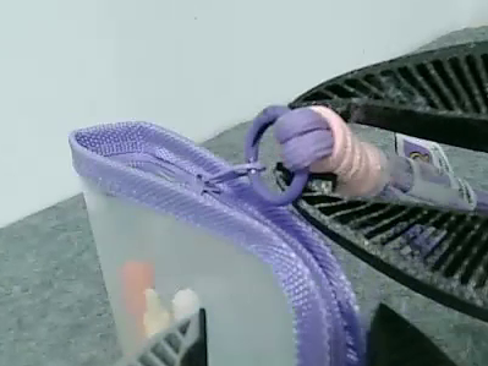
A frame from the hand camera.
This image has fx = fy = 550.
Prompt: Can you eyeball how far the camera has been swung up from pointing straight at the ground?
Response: 56°

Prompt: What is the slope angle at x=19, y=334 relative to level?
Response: 0°

